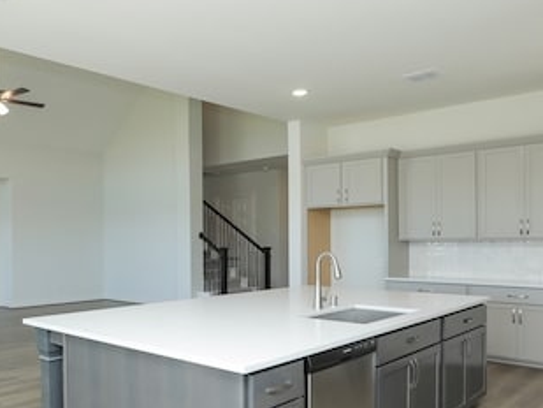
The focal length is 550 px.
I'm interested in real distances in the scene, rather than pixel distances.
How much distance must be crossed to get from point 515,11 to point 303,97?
91.1 inches

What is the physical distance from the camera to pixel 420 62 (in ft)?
16.5

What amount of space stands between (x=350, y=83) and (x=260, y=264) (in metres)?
5.31

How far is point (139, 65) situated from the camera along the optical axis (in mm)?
4649

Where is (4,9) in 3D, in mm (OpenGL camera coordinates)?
(-1704, 1249, -3343)

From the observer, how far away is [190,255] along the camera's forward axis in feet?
29.4

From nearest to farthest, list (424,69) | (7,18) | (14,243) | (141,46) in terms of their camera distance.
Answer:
(7,18), (141,46), (424,69), (14,243)

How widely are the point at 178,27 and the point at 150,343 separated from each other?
8.10 feet

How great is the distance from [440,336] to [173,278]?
6.22m

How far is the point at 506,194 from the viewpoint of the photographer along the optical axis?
604 cm

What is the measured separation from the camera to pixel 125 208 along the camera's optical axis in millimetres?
10102

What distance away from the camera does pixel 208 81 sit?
5255mm

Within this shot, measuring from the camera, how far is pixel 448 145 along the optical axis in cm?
654

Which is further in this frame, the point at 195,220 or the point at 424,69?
the point at 195,220

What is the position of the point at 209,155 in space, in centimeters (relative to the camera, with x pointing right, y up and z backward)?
(-116, 88, -1010)

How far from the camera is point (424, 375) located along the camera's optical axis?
3376mm

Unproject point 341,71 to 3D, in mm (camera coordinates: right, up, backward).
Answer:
(578, 1161, -5170)

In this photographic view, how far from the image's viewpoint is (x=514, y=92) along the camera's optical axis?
20.4ft

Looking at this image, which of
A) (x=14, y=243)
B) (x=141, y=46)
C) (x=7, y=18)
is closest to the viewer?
(x=7, y=18)

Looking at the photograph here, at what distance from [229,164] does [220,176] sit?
4.62 feet

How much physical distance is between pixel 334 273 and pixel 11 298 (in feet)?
24.2

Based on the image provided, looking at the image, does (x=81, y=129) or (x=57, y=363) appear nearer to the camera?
(x=57, y=363)
